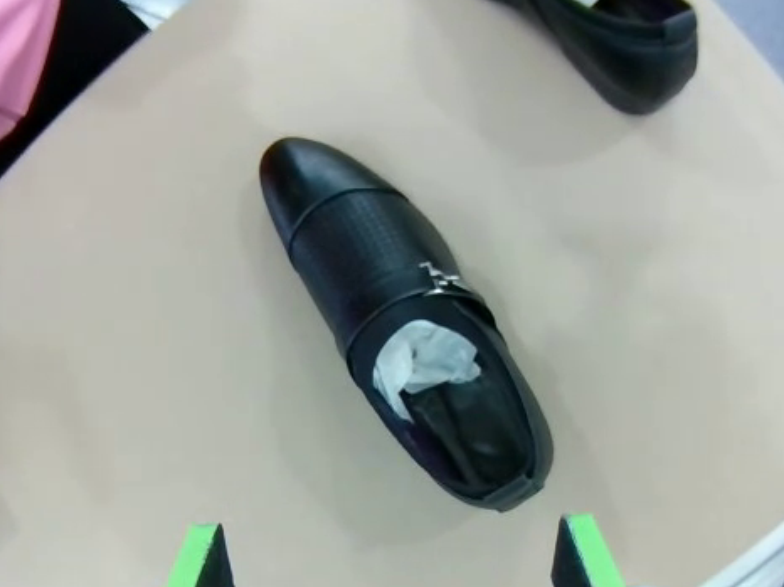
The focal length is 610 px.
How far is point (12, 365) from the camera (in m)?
0.462
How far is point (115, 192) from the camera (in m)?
0.442
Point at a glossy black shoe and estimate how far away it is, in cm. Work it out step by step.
Pixel: (377, 269)
Edge pixels: (341, 352), (466, 286)
Span in pixels = √((466 − 341)² + (352 − 286)²) = 141 px
Physical span ≈ 7.5 cm
Distance from the camera = focal length × physical span / span in pixels = 610 × 7.5 / 141 = 32.4 cm
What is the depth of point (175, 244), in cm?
43.2
